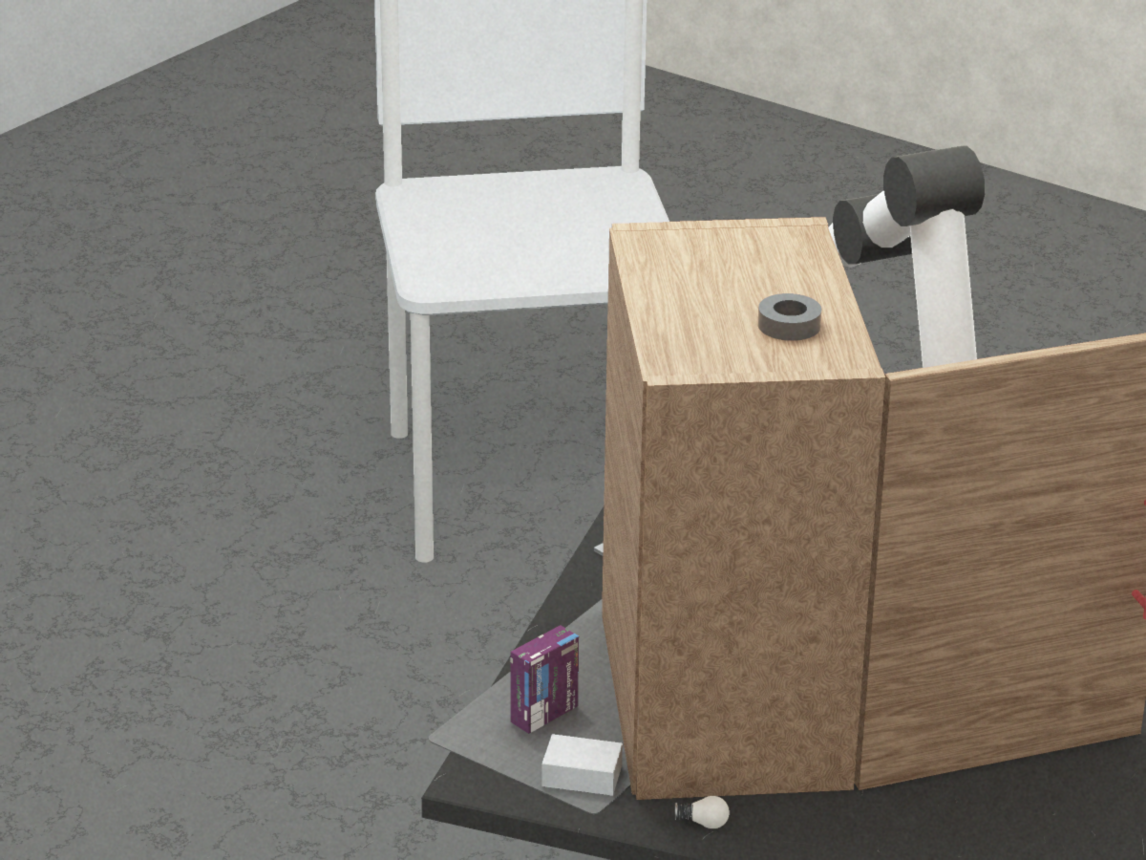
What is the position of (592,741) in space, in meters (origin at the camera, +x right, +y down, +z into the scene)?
(0.020, 0.313, 2.797)

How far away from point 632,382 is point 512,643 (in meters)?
1.52

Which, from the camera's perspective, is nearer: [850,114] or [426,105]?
[426,105]

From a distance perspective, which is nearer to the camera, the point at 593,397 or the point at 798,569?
the point at 798,569

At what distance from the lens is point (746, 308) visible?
2.66m

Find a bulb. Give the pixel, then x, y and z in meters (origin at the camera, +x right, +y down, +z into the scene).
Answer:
(705, 811), at (0.129, 0.372, 2.711)

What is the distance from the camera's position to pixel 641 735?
2723 millimetres

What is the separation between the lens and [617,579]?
2.85 meters

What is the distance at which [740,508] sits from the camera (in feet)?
8.53

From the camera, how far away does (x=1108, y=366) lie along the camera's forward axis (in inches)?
102.78

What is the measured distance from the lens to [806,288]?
269.4cm

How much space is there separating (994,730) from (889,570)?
25.4 centimetres

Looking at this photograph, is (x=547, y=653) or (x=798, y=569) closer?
(x=798, y=569)

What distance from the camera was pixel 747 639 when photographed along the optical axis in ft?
8.78

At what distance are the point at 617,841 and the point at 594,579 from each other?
46.0cm

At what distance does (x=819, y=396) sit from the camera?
8.351 ft

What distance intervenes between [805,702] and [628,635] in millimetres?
186

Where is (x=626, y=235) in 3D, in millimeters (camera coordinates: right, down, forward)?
(54, -195, 2789)
